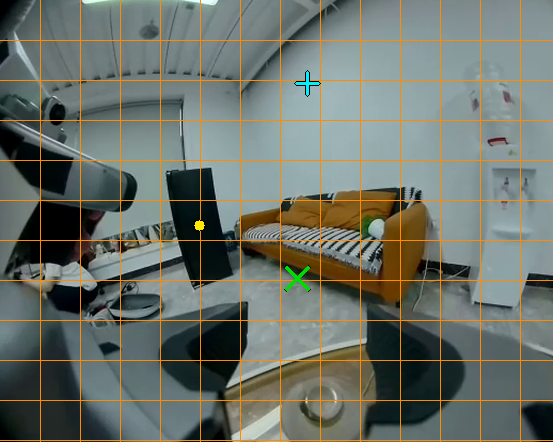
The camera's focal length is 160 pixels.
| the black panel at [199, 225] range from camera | 1.48 metres |
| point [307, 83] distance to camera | 1.56 metres |
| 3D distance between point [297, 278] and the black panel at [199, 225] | 1.02 metres |
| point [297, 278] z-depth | 1.36 metres |
